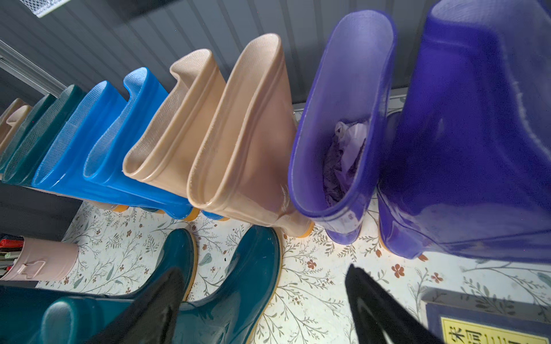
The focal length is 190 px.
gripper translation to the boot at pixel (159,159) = Left by 10 centimetres / up by 1 centimetre / forward by 10 centimetres.
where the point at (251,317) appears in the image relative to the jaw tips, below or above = Below.
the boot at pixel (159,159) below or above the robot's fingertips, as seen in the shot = Above.
